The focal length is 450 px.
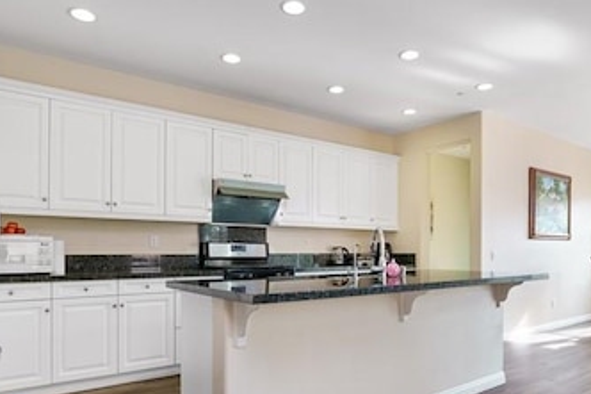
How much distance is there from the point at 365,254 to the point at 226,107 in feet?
8.31

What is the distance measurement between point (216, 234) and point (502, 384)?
3.02 meters

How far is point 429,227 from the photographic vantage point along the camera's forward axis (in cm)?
581

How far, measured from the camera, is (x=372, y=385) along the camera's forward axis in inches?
101

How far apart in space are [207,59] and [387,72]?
1570 mm

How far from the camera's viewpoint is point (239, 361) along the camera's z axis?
2.14 meters

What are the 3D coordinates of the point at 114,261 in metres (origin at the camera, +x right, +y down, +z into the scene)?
(-1.62, 0.61, 4.30)

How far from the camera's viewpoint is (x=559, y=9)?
304cm

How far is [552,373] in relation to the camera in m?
3.60

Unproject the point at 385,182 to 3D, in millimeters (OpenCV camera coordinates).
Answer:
(1208, -159, 5932)

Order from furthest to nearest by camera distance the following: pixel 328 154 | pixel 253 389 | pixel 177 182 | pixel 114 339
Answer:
pixel 328 154 > pixel 177 182 > pixel 114 339 > pixel 253 389

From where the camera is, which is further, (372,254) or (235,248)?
(372,254)

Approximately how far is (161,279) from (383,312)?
213 centimetres

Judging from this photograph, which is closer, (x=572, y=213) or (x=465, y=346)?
(x=465, y=346)

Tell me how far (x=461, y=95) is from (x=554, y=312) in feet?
11.3

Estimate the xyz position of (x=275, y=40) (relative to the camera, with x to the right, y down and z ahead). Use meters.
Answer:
(-0.13, -1.17, 3.69)

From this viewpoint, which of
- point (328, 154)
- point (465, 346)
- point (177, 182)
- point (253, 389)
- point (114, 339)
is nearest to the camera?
point (253, 389)

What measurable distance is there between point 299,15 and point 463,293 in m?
2.25

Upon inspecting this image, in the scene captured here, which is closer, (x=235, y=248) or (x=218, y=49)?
(x=218, y=49)

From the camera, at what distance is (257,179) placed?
15.7 ft

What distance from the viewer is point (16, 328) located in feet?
11.0

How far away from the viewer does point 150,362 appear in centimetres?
383

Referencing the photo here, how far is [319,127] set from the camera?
18.6ft
